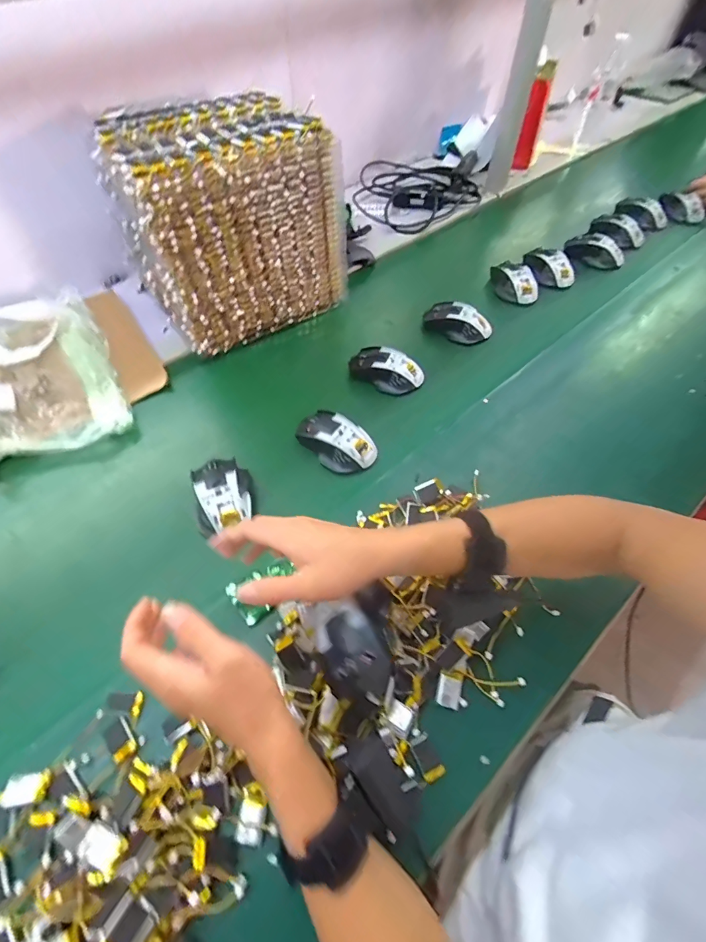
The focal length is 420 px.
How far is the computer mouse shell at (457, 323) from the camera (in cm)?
72.9
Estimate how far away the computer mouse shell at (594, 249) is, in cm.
85.3
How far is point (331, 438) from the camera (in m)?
0.557
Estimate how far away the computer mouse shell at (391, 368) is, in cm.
66.4
